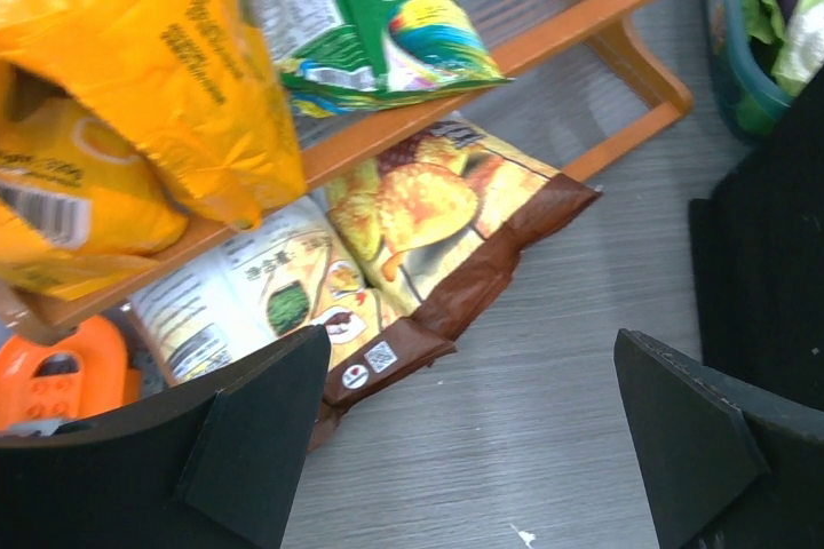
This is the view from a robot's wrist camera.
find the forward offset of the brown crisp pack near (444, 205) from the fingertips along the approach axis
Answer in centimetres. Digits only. 17.5
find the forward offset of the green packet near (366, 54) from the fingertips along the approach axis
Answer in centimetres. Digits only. 18.1
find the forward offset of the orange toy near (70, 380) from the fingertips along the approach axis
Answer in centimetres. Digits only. 8.3
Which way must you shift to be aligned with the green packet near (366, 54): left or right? left
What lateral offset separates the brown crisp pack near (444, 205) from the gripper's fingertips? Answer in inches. 0.8 to the left
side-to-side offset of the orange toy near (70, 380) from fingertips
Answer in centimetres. 28.2 to the left
